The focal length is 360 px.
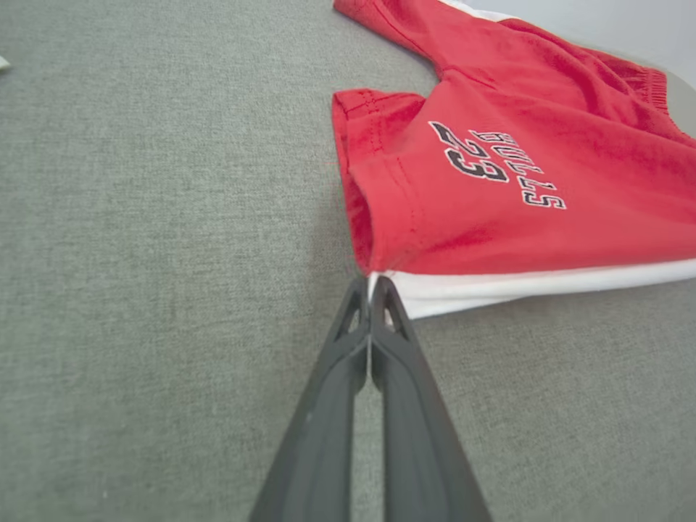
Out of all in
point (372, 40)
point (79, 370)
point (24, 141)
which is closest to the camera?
point (79, 370)

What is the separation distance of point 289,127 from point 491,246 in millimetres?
107

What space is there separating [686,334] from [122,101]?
1.023 ft

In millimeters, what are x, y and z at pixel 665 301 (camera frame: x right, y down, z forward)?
(181, 24, 192)

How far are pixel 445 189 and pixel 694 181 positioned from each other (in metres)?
0.20

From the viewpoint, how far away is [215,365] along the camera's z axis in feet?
0.39

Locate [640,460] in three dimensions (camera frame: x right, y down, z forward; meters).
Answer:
(0.133, 0.092, 0.155)

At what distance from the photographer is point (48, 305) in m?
0.11

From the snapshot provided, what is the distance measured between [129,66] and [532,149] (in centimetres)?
20.8

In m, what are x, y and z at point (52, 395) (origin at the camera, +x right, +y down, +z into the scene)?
(-0.085, 0.039, 0.104)

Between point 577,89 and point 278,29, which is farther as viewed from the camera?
point 577,89

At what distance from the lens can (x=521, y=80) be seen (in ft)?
0.79

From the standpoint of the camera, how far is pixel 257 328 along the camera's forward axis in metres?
0.13

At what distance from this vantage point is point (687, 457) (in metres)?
0.16

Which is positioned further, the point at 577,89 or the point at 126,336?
the point at 577,89

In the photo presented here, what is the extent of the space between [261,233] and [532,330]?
12.5 centimetres

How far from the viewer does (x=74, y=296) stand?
11.5 cm

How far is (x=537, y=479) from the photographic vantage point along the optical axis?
13.6 cm

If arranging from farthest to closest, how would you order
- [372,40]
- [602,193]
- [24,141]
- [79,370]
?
[372,40]
[602,193]
[24,141]
[79,370]

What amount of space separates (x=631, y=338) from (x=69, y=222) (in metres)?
0.25

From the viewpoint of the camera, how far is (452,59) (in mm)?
230

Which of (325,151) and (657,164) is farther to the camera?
(657,164)

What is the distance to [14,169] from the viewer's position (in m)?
0.13
